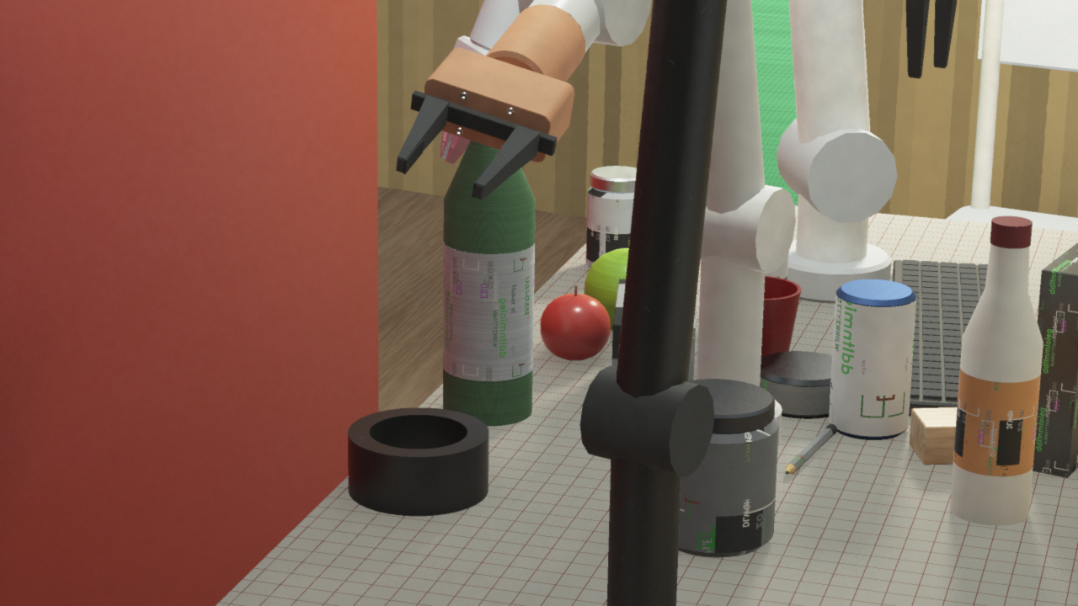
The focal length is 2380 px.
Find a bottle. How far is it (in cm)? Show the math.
Position in the image: (999, 388)
Edge pixels: (987, 524), (1012, 216)
Size in pixels = √((1012 − 987)² + (524 − 216)²) = 309 px
Real size ≈ 23.6 cm
Distance = focal length × real size ÷ size in pixels = 2380 × 23.6 ÷ 309 = 181.8 cm
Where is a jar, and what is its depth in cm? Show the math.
Position in the image: (733, 475)
Edge pixels: (724, 556), (733, 381)
Size in pixels = √((733 − 724)² + (556 − 381)²) = 175 px
Real size ≈ 13.1 cm
Distance = focal length × real size ÷ size in pixels = 2380 × 13.1 ÷ 175 = 178.2 cm
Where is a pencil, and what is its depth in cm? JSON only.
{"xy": [811, 449], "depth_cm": 192.7}
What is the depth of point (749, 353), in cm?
191.5
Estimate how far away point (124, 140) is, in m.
2.17
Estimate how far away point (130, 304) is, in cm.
221.4
